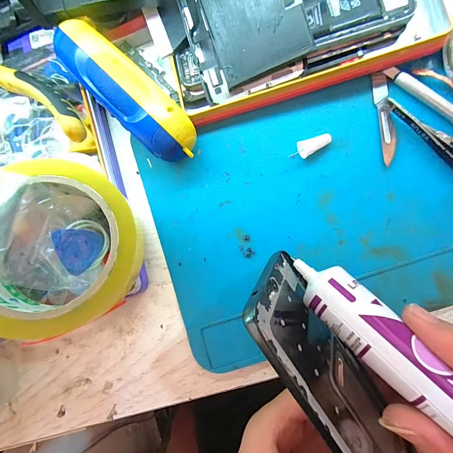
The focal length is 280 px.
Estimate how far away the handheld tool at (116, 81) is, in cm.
18.9
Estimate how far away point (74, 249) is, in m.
0.172
